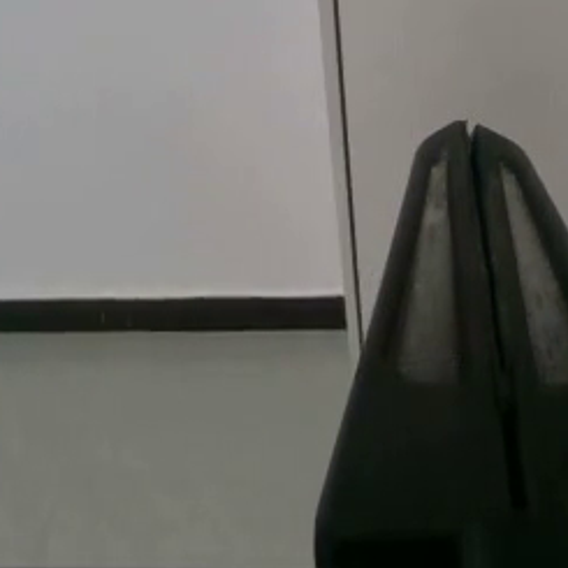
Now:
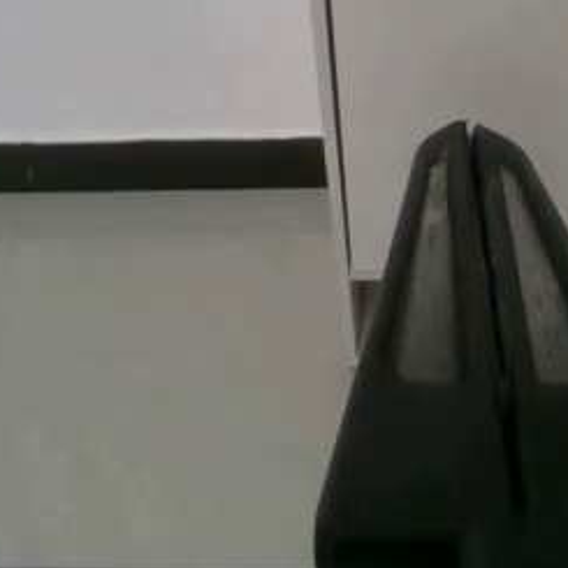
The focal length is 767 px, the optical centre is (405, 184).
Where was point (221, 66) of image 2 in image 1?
[265, 247]
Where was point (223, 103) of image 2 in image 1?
[265, 271]
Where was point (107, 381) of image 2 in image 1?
[179, 509]
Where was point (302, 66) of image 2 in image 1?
[330, 248]
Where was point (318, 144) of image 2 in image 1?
[340, 298]
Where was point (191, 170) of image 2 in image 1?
[237, 317]
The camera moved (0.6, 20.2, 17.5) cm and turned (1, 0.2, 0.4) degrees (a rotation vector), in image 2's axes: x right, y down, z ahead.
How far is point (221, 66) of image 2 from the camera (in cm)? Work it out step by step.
In image 1: (265, 247)
Lens distortion: small
Corrected for the turn = (265, 247) rotated by (-1, -0.2, -0.4) degrees = (262, 262)
Parallax in y = 262 - 66 = 196 px
Pixels from centre = 262 - 184 = 78 px
Depth = (focal length × move down - pixels from centre × move ahead) / parallax = (767 × 20.2 - 78 × 17.5) / 196 = (15493.4 - 1365) / 196 = 14128.4 / 196 = 72.1 cm
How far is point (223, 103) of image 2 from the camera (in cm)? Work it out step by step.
In image 1: (265, 271)
Lens distortion: small
Corrected for the turn = (265, 271) rotated by (-1, -0.2, -0.4) degrees = (263, 286)
Parallax in y = 286 - 103 = 183 px
Pixels from centre = 286 - 184 = 102 px
Depth = (focal length × move down - pixels from centre × move ahead) / parallax = (767 × 20.2 - 102 × 17.5) / 183 = (15493.4 - 1785) / 183 = 13708.4 / 183 = 74.9 cm
